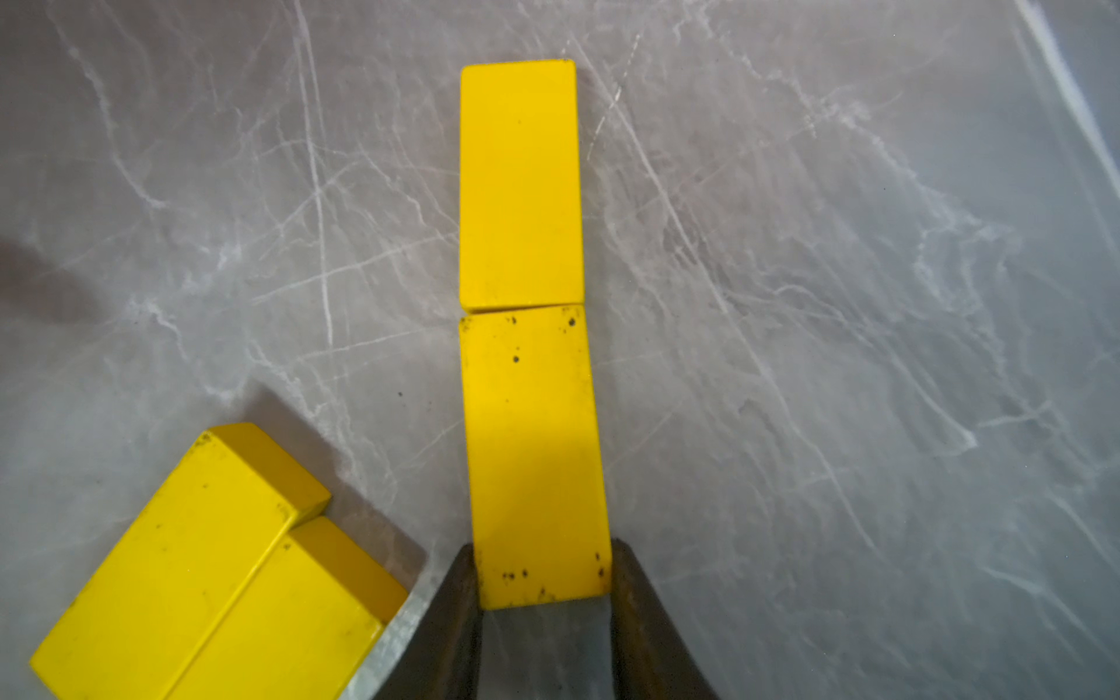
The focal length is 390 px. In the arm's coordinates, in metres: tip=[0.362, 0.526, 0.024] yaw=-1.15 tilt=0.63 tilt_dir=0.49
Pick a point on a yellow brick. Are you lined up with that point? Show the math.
Yellow brick: pixel (532, 448)
Where the gripper would land, going straight down: (550, 566)
Offset right in the image ≈ -0.005 m
Offset up in the image ≈ 0.026 m
Image right, in the arm's axes = (cos(yaw), sin(yaw)) = (cos(-1.15), sin(-1.15)) = (0.408, -0.913)
Image up, in the arm's axes = (-sin(yaw), cos(yaw)) = (0.913, 0.408)
Move = offset right × image right + offset up × image up = -0.005 × (0.408, -0.913) + 0.026 × (0.913, 0.408) = (0.022, 0.015) m
New position = tip + move = (0.362, 0.526) + (0.022, 0.015) = (0.384, 0.541) m
Distance to move = √(0.022² + 0.015²) = 0.027 m
Lined up (within 0.02 m)? 0.027 ≥ 0.02, so no
